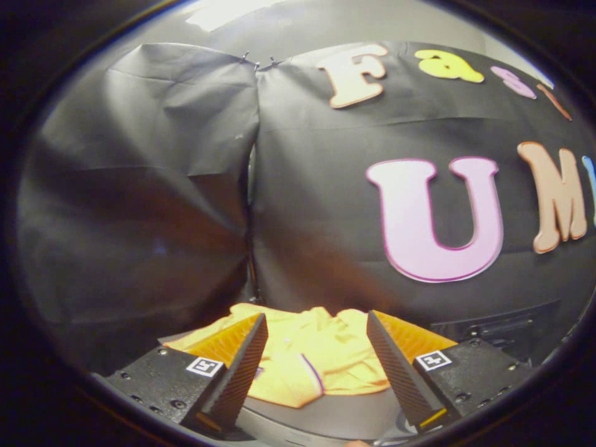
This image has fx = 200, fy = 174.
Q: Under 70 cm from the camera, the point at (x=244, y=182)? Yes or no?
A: yes
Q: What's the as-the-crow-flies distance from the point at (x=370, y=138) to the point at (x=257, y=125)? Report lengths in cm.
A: 33.7 cm
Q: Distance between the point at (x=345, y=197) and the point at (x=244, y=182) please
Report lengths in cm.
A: 25.4 cm
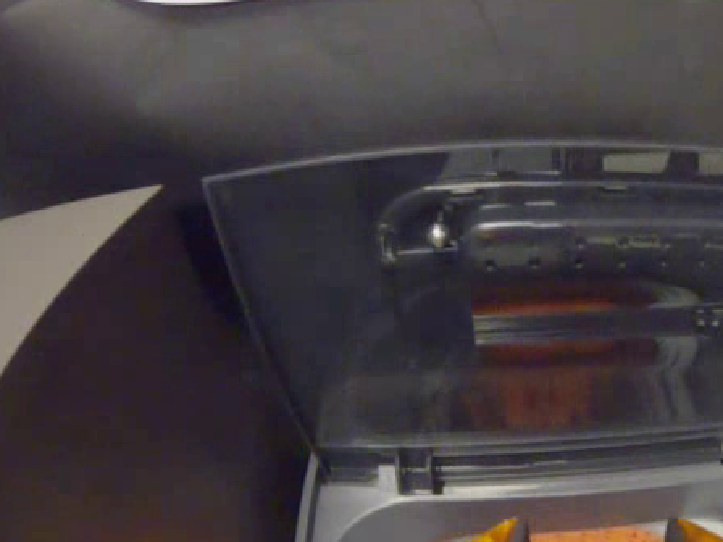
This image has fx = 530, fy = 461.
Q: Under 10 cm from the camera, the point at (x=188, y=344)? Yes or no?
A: no
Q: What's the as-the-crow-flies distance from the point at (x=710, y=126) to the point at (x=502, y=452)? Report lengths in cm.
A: 24.7 cm
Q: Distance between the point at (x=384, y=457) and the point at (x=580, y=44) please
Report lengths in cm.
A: 28.4 cm
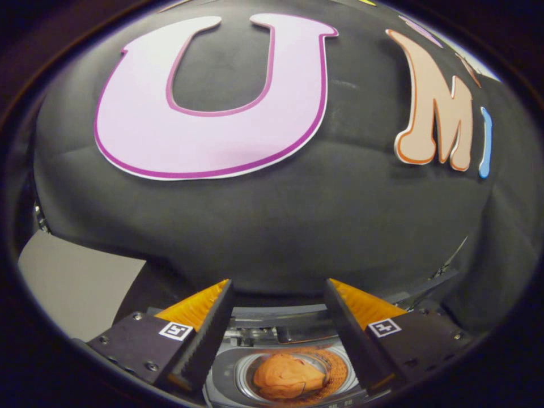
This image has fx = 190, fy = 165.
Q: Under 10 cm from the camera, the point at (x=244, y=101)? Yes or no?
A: no
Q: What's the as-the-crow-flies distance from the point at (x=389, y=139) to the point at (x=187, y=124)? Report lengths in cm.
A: 21.1 cm
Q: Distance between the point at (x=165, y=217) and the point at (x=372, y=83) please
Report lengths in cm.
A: 28.1 cm
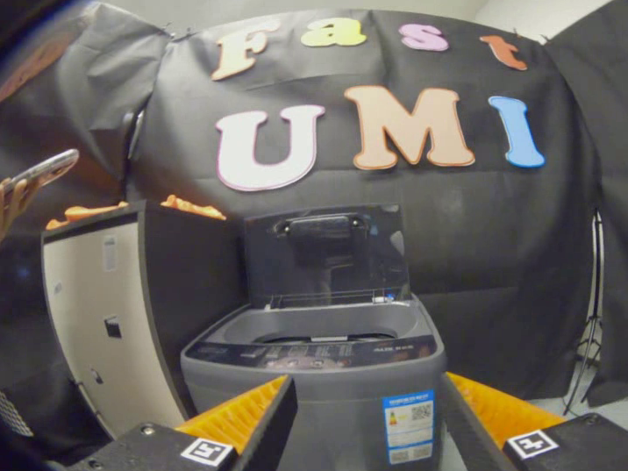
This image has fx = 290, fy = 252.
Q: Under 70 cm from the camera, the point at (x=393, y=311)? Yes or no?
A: yes
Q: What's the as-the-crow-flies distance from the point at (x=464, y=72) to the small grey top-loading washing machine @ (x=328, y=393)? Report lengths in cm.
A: 106.4 cm
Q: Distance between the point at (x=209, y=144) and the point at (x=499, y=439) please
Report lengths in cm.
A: 87.4 cm
